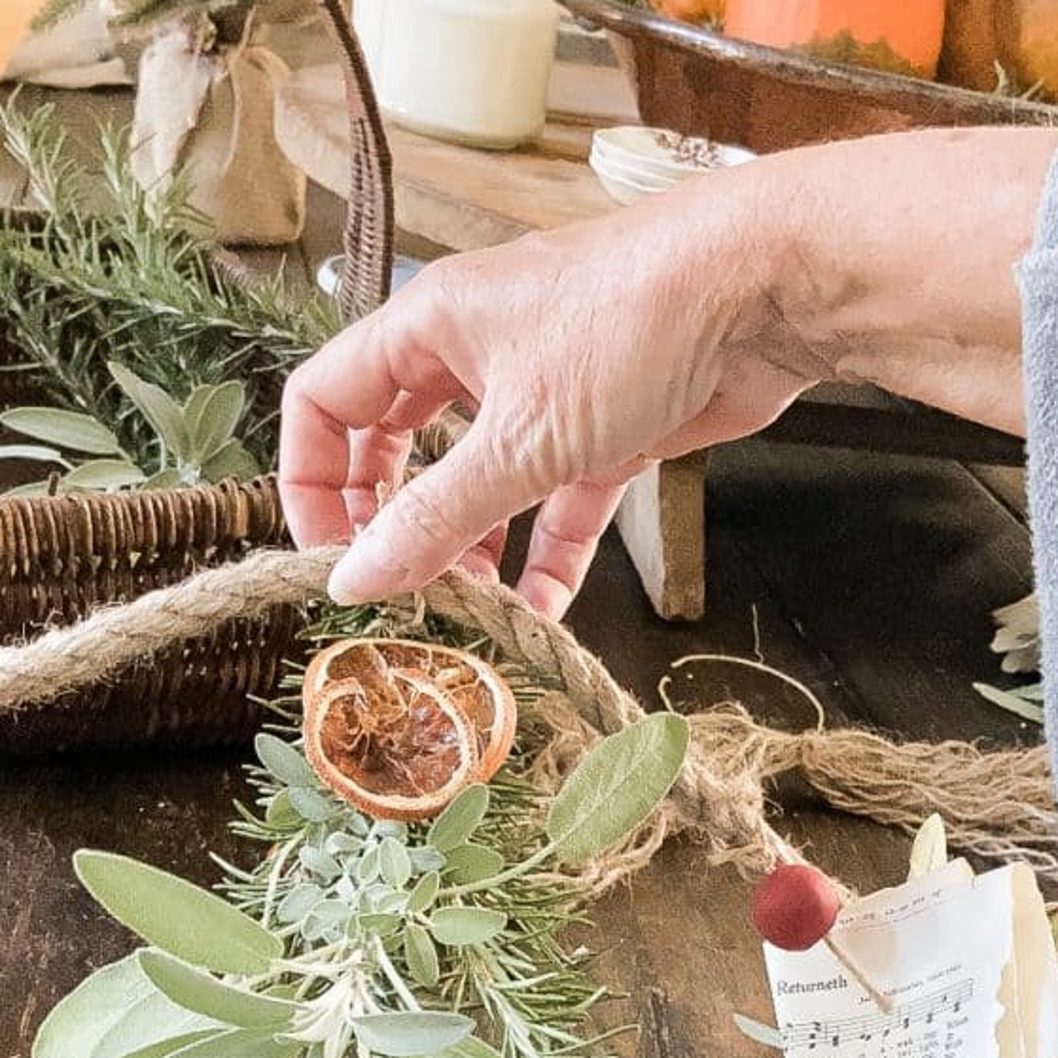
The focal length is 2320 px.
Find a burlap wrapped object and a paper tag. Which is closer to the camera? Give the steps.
Burlap wrapped object: at (218, 131), depth ≈ 103.3 cm
Paper tag: at (934, 1017), depth ≈ 58.8 cm
Depths: 58.8 < 103.3
Closer: paper tag
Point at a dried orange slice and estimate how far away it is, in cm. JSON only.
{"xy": [441, 674], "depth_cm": 62.4}
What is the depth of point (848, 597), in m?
0.956
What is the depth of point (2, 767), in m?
0.724
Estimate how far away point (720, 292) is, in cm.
59.2
